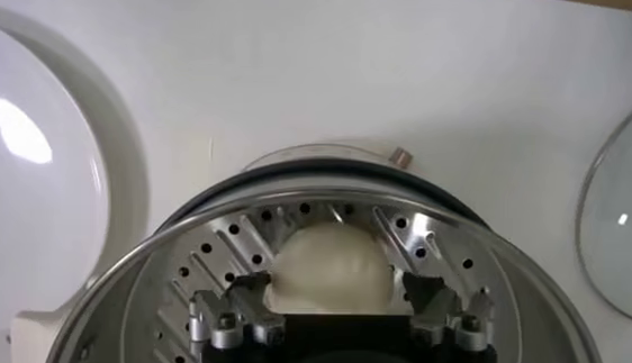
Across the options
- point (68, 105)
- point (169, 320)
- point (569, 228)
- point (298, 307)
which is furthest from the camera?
point (569, 228)

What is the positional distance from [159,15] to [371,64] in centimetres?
20.3

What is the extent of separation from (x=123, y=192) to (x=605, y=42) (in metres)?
0.50

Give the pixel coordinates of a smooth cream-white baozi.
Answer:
(332,265)

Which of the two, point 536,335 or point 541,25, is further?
point 541,25

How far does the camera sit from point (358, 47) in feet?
1.15

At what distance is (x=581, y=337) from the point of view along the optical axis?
173mm

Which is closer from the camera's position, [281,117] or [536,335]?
[536,335]

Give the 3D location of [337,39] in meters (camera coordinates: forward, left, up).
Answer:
(0.350, -0.021, 0.133)

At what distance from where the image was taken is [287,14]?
344mm

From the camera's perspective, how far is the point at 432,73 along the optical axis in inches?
14.07

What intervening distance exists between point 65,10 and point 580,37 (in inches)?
19.06

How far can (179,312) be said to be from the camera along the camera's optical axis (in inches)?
9.91

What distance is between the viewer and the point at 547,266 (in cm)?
39.9

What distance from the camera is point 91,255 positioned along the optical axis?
37.7 cm

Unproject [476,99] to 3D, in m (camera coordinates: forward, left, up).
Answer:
(0.363, -0.158, 0.081)

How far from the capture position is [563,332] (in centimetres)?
18.1

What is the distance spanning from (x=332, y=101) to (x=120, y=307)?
248 millimetres
